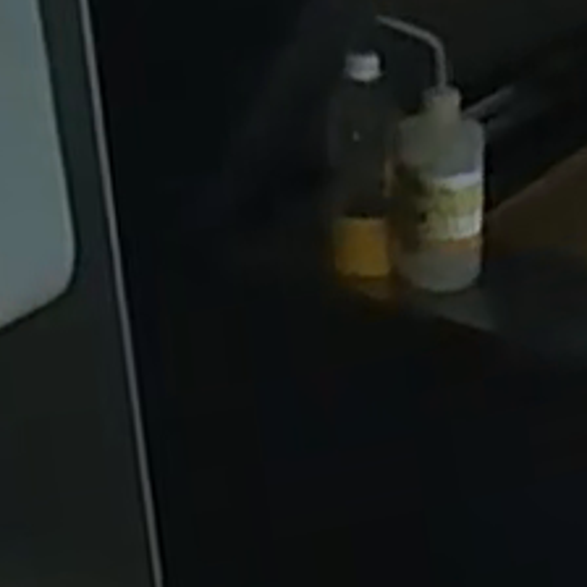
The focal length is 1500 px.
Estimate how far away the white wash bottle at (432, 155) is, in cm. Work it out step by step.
Edge pixels: (426, 29), (447, 294)
Real size ≈ 21.7 cm
Apparent size = √((447 − 426)² + (294 − 29)²) = 266 px
Depth = focal length × real size ÷ apparent size = 1500 × 21.7 ÷ 266 = 122.4 cm
